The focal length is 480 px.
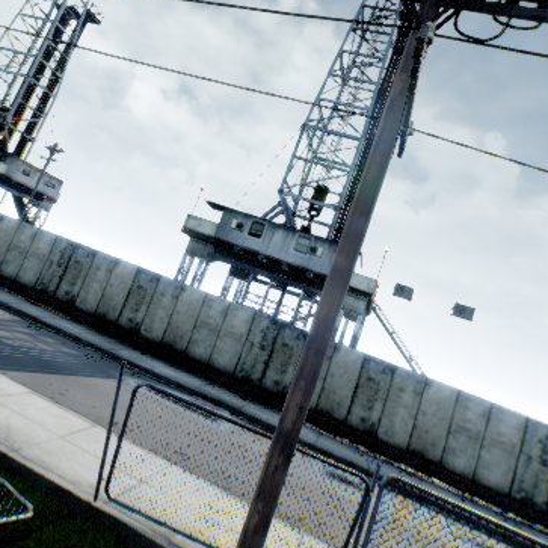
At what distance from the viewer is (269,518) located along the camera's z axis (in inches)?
172

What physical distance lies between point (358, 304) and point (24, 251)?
684 inches

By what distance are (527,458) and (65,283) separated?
818 inches

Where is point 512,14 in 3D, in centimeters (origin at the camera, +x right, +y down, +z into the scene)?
(244, -267, 475)

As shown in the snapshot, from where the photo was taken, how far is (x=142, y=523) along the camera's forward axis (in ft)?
25.9

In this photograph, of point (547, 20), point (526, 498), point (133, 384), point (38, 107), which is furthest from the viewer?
point (38, 107)

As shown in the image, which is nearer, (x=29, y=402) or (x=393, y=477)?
(x=393, y=477)

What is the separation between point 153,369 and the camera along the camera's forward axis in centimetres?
1925

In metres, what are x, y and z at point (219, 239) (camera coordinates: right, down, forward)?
(-3.00, -2.02, 26.14)

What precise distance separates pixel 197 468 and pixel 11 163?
116 feet

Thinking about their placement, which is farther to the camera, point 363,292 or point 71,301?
point 363,292

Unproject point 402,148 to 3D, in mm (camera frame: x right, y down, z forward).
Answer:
(1456, -1455, 5444)

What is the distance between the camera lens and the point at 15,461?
320 inches

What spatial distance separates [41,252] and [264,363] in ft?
41.4

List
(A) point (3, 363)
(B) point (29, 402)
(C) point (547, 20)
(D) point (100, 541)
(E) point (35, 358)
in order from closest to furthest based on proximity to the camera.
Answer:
(C) point (547, 20) < (D) point (100, 541) < (B) point (29, 402) < (A) point (3, 363) < (E) point (35, 358)

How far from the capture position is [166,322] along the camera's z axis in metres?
22.3

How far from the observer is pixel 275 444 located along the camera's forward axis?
4417 mm

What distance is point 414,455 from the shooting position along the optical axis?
19815 mm

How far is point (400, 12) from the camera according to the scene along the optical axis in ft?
101

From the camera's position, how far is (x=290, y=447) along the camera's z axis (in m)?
4.40

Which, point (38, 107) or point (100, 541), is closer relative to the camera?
point (100, 541)

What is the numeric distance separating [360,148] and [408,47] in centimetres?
2558

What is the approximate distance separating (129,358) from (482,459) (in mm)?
13792
